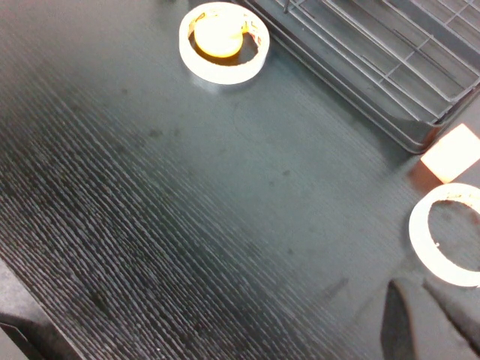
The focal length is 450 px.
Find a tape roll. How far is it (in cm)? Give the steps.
Pixel: (217, 74)
Opposite edges: (179, 43), (269, 43)
Size in the image = 269 - 179 = 90 px
Physical size ≈ 9.1 cm
Depth = focal length * physical size / size in the image = 450 * 9.1 / 90 = 45.5 cm
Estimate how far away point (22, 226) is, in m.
0.373
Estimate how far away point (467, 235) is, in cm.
43.2
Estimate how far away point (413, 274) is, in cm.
40.7
